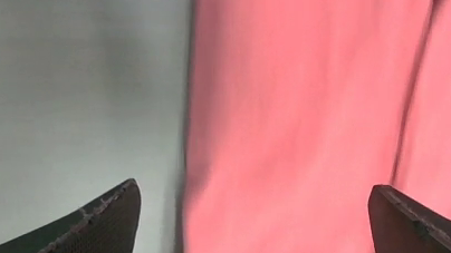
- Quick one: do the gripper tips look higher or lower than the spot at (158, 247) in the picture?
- Higher
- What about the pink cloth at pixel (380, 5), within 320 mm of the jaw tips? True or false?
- True
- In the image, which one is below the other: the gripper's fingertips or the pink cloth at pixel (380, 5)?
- The gripper's fingertips
